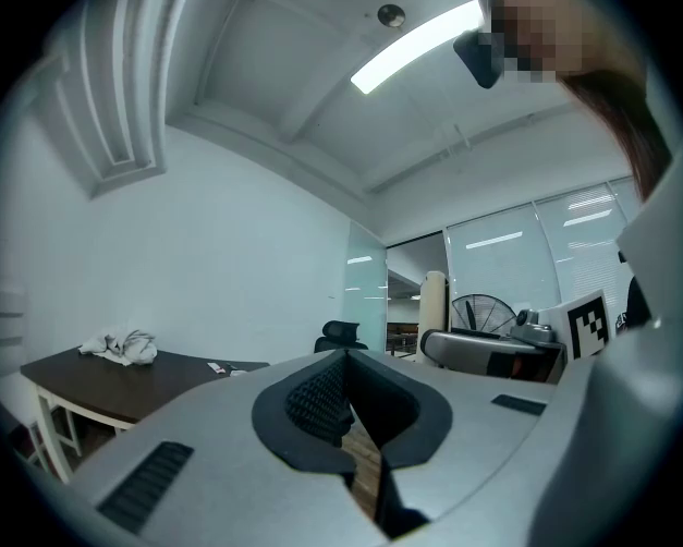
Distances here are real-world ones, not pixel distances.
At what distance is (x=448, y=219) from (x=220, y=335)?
3.038m

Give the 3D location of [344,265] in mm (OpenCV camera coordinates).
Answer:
(43, -109, 2186)

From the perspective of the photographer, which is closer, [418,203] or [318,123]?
[318,123]

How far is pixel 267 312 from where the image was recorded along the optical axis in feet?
4.636

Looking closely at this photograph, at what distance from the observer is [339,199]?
2654 millimetres

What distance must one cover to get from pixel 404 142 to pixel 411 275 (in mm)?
2738

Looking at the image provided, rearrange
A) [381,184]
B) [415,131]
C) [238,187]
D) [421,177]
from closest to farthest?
[238,187] → [415,131] → [421,177] → [381,184]

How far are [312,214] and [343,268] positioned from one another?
80.7 cm

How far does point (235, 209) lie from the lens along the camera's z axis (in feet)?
4.443

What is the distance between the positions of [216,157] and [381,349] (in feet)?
10.587

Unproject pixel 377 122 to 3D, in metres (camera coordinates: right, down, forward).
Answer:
(0.505, -2.187, 1.845)

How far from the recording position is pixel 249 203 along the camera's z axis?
1457 millimetres

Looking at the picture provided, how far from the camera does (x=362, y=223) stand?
9.692 feet

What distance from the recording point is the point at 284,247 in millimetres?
1646

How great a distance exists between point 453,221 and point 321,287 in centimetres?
202.9

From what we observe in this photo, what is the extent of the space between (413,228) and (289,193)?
1.954 m

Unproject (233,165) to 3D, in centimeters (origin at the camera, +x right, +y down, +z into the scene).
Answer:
(-113.5, -112.8, 136.3)

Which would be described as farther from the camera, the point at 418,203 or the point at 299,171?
the point at 418,203

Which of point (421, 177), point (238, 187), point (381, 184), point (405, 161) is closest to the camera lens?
point (238, 187)

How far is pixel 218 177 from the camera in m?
1.252

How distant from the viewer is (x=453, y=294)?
1.836m

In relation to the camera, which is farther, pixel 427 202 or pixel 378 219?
pixel 378 219

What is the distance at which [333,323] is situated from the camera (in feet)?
5.065
